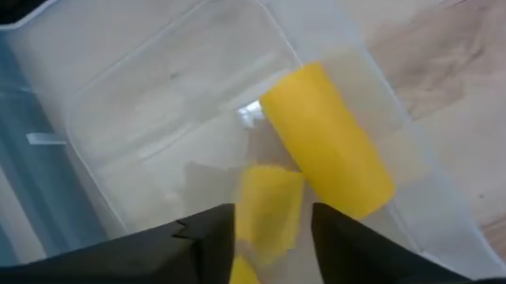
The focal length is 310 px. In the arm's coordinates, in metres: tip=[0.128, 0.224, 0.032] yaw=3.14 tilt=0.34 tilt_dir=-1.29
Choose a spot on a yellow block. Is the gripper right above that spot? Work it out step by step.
Yellow block: at (327, 142)
Going straight down, the gripper lands at: (274, 204)
Offset right in the picture ≈ 0.020 m
Offset up in the picture ≈ 0.028 m
Picture right, in the arm's axes = (cos(yaw), sin(yaw)) = (cos(3.14), sin(3.14)) = (-1.000, 0.002)
Picture up, in the arm's axes = (-sin(yaw), cos(yaw)) = (-0.002, -1.000)
Move = offset right * picture right + offset up * picture up = 0.020 * (-1.000, 0.002) + 0.028 * (-0.002, -1.000) = (-0.020, -0.028) m
Goal = tip + move = (0.128, 0.224) + (-0.020, -0.028) = (0.108, 0.196) m
Distance to move = sqrt((-0.020)^2 + (-0.028)^2) = 0.034 m
Lined up (within 0.02 m)? 0.034 >= 0.02, so no
